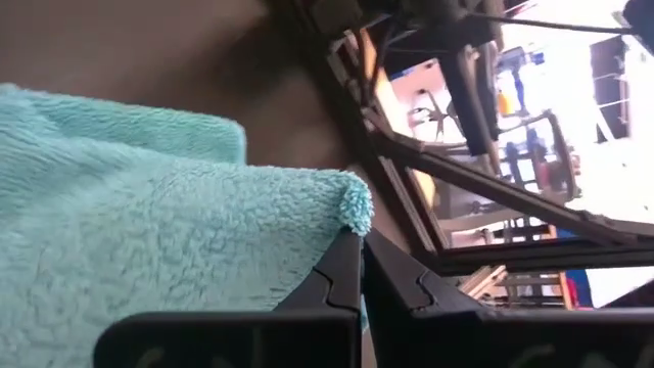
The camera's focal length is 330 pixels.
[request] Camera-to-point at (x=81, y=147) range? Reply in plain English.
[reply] The depth of the point at (x=81, y=147) is 13.9 centimetres.
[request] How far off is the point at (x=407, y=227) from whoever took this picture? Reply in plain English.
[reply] By my estimate, the point at (x=407, y=227) is 43.7 centimetres from the camera.
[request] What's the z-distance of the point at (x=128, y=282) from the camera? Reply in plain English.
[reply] The point at (x=128, y=282) lies at roughly 12.6 centimetres from the camera.
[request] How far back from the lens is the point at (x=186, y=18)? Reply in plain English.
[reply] The distance from the camera to the point at (x=186, y=18) comes out to 20.7 centimetres.
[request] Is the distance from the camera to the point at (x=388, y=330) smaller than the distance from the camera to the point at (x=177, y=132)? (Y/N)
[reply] Y
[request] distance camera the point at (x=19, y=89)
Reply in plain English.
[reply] Measured from the camera, the point at (x=19, y=89) is 13.1 centimetres away.
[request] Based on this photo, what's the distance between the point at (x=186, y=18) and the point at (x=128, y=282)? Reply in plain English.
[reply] The segment joining the point at (x=186, y=18) and the point at (x=128, y=282) has a length of 16.5 centimetres.
